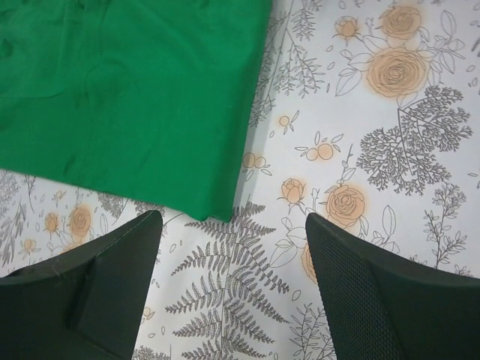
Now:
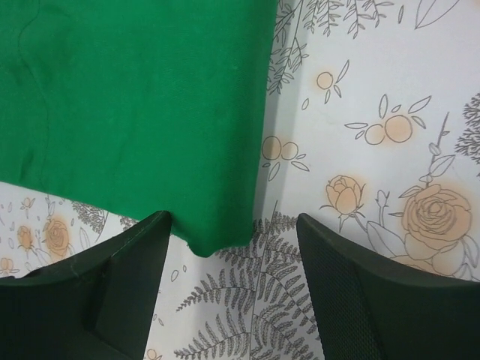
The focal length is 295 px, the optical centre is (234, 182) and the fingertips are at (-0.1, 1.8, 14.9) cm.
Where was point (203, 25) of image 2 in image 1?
[214, 80]
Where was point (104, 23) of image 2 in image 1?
[148, 74]
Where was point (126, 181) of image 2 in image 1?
[147, 176]
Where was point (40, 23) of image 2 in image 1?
[102, 69]
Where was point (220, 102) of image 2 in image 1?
[220, 125]
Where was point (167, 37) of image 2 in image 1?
[190, 85]
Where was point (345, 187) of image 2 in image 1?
[293, 186]
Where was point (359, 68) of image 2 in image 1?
[304, 115]
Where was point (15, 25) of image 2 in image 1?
[84, 67]
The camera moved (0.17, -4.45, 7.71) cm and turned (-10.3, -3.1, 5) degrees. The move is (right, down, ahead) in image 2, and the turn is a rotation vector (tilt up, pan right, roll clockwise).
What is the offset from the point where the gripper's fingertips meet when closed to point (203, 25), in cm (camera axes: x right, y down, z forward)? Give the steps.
Same point in image 1: (214, 80)
Lens distortion: small
Without the rotation = (214, 80) rotated by (10.3, 3.1, -5) degrees = (217, 18)
Shift in x = 217 − 203 = 14 px
Pixels from centre = 217 − 234 = -17 px
Depth = (focal length × move right − pixels from centre × move ahead) ÷ shift = (295 × 0.17 − (-17) × 7.71) ÷ 14 = (50.15 − (-131.07)) ÷ 14 = 181.22 ÷ 14 = 12.9 cm
Right of the camera = (x − centre x) × depth ÷ focal length = (203 − 234) × 12.9 ÷ 295 = -1.4 cm
Down from the camera = (y − centre y) × depth ÷ focal length = (25 − 182) × 12.9 ÷ 295 = -6.9 cm
Offset = (right, down, depth) − fingertips = (-1.4, -6.9, 12.9) − (-0.1, 1.8, 14.9) = (-1.3, -8.7, -2.0) cm
Between the fingers? no
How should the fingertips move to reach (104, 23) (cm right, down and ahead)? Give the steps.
Same point in image 1: (148, 74)
Lens distortion: small
Without the rotation = (148, 74) rotated by (10.3, 3.1, -5) degrees = (147, 19)
Shift in x = 147 − 104 = 43 px
Pixels from centre = 147 − 234 = -87 px
Depth = (focal length × move right − pixels from centre × move ahead) ÷ shift = (295 × 0.17 − (-87) × 7.71) ÷ 43 = (50.15 − (-670.77)) ÷ 43 = 720.92 ÷ 43 = 16.8 cm
Right of the camera ≈ -7.5 cm
Down from the camera ≈ -9.2 cm
Offset = (right, down, depth) − fingertips = (-7.5, -9.2, 16.8) − (-0.1, 1.8, 14.9) = (-7.4, -11.0, 1.9) cm
Between the fingers? no
